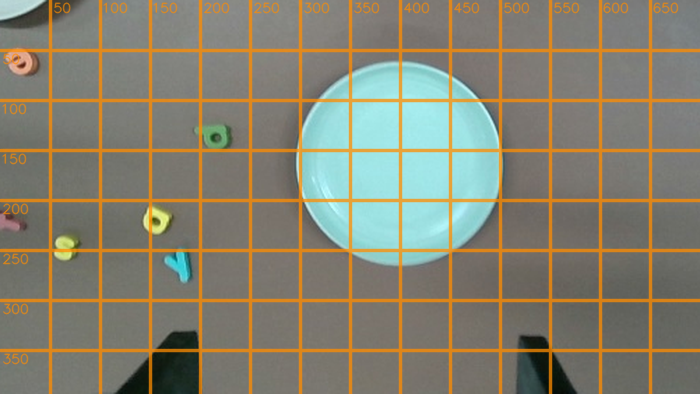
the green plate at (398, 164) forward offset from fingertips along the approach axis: 0.384 metres
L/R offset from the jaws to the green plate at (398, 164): 0.014 metres right
